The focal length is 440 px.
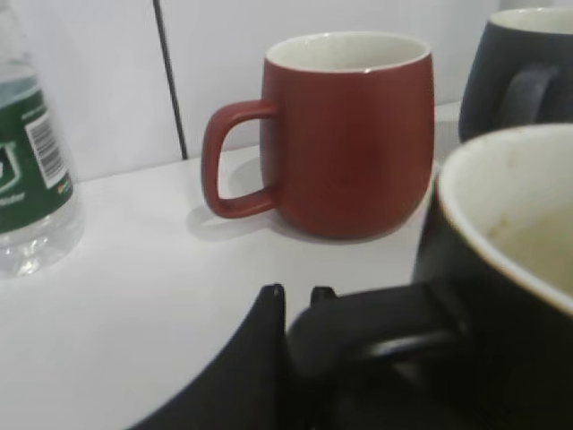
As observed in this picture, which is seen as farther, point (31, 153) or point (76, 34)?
point (76, 34)

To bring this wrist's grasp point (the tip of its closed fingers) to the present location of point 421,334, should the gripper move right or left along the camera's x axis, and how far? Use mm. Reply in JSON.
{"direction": "right", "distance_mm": 18}

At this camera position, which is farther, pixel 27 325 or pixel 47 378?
pixel 27 325

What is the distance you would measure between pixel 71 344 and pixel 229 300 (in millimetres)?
63

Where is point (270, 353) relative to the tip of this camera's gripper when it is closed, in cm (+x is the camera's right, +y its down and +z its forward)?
(-0.5, -0.3, -3.8)

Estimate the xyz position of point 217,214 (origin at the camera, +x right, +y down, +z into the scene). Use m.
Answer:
(-0.034, 0.007, 0.214)

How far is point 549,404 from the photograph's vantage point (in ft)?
0.20

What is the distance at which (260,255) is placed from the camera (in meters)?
0.21

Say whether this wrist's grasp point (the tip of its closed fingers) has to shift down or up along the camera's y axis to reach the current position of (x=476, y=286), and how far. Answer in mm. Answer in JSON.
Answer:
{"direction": "up", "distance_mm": 19}

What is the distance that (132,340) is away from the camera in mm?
173

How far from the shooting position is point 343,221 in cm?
20.9

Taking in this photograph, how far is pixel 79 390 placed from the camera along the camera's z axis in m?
0.15

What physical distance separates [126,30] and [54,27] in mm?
39

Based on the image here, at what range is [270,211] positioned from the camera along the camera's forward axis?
0.25 meters

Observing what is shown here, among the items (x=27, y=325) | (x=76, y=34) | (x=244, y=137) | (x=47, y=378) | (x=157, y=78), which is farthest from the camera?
(x=244, y=137)

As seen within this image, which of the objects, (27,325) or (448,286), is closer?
(448,286)

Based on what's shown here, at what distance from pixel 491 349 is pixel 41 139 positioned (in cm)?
19.7

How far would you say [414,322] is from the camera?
0.07 m

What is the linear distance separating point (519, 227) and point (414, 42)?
0.14 m

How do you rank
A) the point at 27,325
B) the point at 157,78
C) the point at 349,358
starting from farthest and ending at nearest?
the point at 157,78 > the point at 27,325 > the point at 349,358

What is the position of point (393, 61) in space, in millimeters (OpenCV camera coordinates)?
(55, -71, 227)

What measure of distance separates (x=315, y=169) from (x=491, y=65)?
12.7 cm

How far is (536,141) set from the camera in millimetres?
102

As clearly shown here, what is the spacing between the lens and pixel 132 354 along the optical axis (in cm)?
16.7

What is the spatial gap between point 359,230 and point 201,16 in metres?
0.17

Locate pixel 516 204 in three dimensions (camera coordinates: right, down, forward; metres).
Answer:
(0.055, 0.001, 0.106)

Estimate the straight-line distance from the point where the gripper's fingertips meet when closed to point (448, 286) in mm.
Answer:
55
